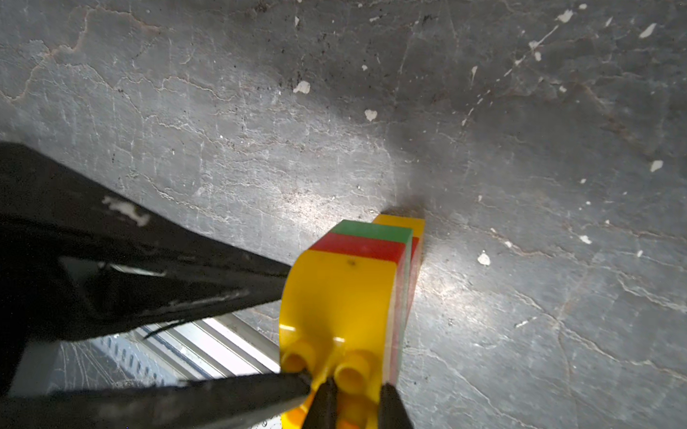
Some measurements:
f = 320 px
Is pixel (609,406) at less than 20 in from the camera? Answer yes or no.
Yes.

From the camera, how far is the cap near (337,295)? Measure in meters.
Roughly 0.094 m.

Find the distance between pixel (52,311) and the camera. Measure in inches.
It's 4.0 in away.

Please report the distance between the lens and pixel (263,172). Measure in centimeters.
24.8 cm or so.

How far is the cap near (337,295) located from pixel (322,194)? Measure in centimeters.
Straight line: 14.4 cm.

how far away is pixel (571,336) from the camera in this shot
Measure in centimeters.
Looks like 19.0 cm.

